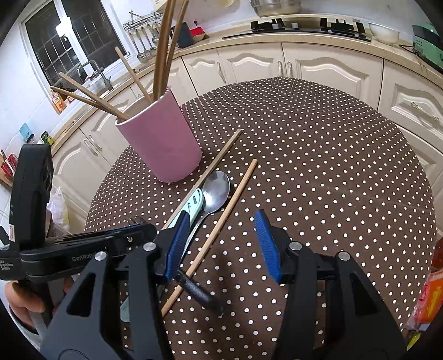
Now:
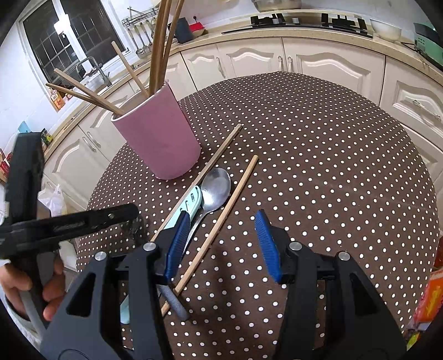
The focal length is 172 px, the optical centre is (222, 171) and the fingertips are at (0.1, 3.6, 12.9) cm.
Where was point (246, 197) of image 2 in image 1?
[246, 199]
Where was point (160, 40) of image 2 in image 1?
[164, 47]
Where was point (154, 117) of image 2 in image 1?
[157, 122]
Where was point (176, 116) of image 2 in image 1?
[178, 121]
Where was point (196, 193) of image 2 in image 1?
[198, 196]
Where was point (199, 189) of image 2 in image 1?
[200, 192]
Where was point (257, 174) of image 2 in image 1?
[256, 177]
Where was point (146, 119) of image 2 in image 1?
[150, 124]
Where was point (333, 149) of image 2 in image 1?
[329, 153]
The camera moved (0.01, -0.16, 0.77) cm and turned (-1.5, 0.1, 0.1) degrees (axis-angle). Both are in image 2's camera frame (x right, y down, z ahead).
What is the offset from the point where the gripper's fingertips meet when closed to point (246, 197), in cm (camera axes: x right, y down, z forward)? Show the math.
Match in image 1: (246, 199)
Lens distortion: small
Without the rotation = (246, 199) rotated by (1.5, -0.1, -0.1) degrees = (246, 194)
Shift in y = 194 - 197 = -3 px, too small to triangulate
Estimated depth: about 17.2 cm
Right of the camera = (x - centre x) * depth / focal length = (246 - 222) * 17.2 / 172 = 2.4 cm
Down from the camera = (y - centre y) * depth / focal length = (197 - 171) * 17.2 / 172 = 2.6 cm
From the fingertips = (right, down, depth) - fingertips = (2.4, 2.6, 17.2) - (0.1, 3.6, 12.9) = (2.3, -1.0, 4.3) cm
Would closing now pinch that exact spot? no
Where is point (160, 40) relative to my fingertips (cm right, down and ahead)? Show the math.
Match in image 1: (164, 47)
Lens distortion: too large to triangulate
Estimated depth: about 12.2 cm
Right of the camera: about -6.0 cm
Down from the camera: about -12.7 cm
From the fingertips = (right, down, depth) - fingertips = (-6.0, -12.7, 12.2) - (0.1, 3.6, 12.9) = (-6.1, -16.3, -0.7) cm
Would closing now pinch that exact spot? no
